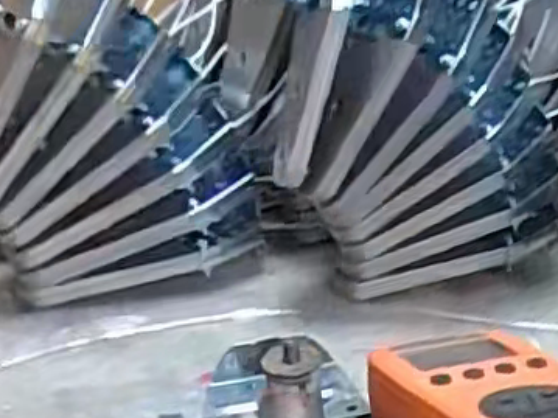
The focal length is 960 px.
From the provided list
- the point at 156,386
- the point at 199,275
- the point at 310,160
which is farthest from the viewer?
the point at 199,275

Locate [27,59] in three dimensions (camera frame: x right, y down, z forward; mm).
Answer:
(-134, -80, 536)

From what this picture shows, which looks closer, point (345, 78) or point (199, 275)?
point (345, 78)

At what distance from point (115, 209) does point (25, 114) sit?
71 millimetres

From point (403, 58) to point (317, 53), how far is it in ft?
0.167

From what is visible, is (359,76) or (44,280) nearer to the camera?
(359,76)

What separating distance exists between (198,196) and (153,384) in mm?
129

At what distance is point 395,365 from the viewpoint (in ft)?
1.267

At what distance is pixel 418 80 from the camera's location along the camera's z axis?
48.9 cm

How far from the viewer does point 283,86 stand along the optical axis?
21.76 inches

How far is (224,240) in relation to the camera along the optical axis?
1.872 ft

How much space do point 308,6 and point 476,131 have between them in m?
0.116

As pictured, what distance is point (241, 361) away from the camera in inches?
17.96

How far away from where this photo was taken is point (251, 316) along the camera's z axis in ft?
1.750

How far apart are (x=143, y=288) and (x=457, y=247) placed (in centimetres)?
18.2

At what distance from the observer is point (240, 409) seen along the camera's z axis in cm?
43.9

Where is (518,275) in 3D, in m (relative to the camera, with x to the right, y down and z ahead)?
(0.142, 0.040, 0.559)

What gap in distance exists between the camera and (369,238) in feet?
1.747

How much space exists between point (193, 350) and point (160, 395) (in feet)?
0.139

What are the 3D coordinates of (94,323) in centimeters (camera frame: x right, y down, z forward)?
(-9.9, 6.2, 53.4)

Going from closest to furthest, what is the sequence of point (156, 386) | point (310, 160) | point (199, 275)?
point (156, 386), point (310, 160), point (199, 275)

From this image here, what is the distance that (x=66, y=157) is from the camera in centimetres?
53.6
